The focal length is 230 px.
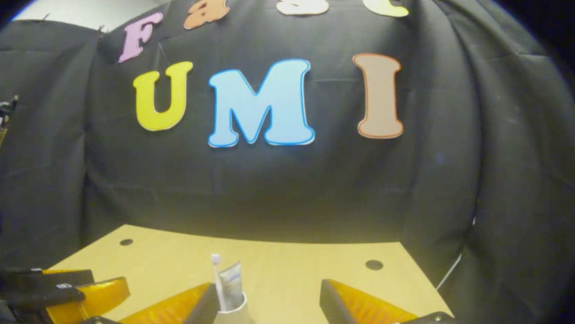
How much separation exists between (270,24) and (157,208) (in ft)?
3.035

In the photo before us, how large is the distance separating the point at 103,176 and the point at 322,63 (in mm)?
1058

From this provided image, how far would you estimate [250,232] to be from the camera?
28.41 inches

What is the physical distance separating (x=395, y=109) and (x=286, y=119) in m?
0.343

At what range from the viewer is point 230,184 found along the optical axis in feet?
2.348

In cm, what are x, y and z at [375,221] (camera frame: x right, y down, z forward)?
(29.7, 21.2, 66.6)

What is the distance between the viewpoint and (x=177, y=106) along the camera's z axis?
2.420 ft

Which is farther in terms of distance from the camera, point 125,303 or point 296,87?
point 296,87

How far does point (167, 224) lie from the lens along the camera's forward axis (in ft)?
2.479

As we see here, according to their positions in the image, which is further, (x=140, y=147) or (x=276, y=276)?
(x=140, y=147)

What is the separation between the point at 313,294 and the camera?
42.7cm

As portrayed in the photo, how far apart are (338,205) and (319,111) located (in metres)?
0.333

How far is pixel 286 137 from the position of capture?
65.1 centimetres

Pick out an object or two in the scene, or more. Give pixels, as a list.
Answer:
- toothpaste (232, 283)

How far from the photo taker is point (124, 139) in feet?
2.482

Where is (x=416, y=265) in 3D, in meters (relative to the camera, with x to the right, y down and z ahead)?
(0.405, 0.335, 0.517)

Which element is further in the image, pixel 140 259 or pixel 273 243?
pixel 273 243

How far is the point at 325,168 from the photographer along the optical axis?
0.656m
